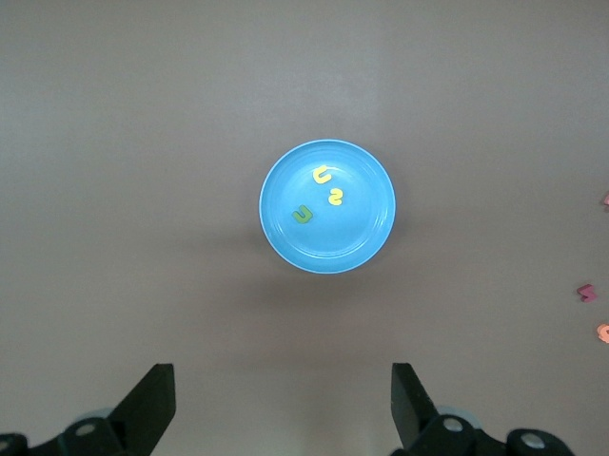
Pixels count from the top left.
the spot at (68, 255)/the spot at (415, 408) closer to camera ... spot at (415, 408)
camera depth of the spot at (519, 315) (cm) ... 59
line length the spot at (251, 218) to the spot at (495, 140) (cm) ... 38
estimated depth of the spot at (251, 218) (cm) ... 56
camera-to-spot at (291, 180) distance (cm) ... 54
